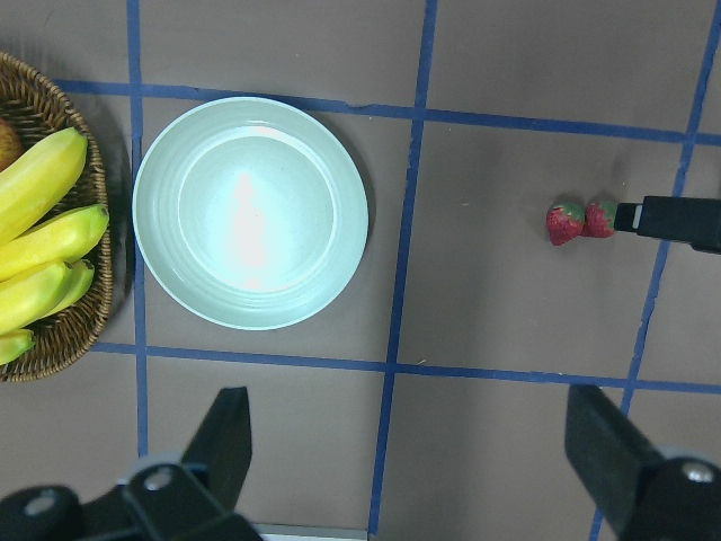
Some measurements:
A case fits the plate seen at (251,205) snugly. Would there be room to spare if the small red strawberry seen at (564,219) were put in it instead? yes
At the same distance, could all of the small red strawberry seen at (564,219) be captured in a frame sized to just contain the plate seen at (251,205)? yes
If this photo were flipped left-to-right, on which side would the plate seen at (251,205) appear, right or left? right
